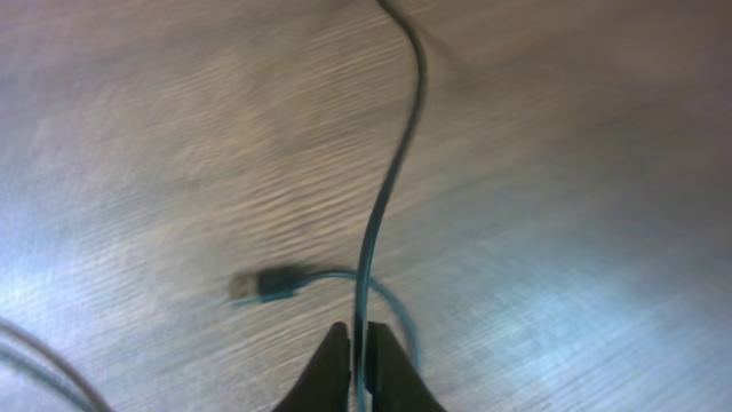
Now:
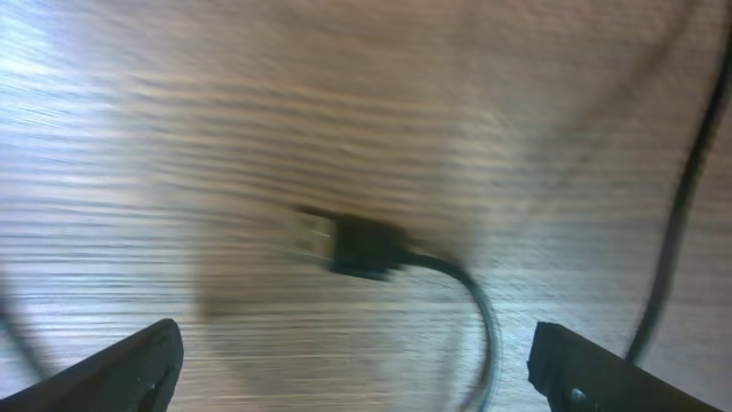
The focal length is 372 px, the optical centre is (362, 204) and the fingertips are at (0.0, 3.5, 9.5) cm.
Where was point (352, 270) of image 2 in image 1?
[271, 296]
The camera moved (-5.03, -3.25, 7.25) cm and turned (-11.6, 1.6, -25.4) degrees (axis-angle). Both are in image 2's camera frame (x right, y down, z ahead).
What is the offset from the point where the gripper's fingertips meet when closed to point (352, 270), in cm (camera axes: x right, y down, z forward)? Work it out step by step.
Same point in image 1: (271, 296)
Lens distortion: small
With the camera's turn undone = (271, 296) rotated by (11.6, -1.6, 25.4) degrees = (248, 172)
Disparity in x = 248 - 352 = -104 px
Pixels from centre = 248 - 362 = -114 px
Depth = (focal length * move right - pixels from centre * move ahead) / disparity = (372 * (-5.03) - (-114) * 7.25) / (-104) = (-1871.16 - (-826.5)) / (-104) = -1044.66 / (-104) = 10.0 cm
Right of the camera = (x - centre x) * depth / focal length = (352 - 362) * 10.0 / 372 = -0.3 cm
Down from the camera = (y - centre y) * depth / focal length = (270 - 204) * 10.0 / 372 = 1.8 cm
Offset = (right, down, depth) - fingertips = (-0.3, 1.8, 10.0) - (0.0, 3.5, 9.5) = (-0.3, -1.7, 0.5) cm
Between the fingers? maybe
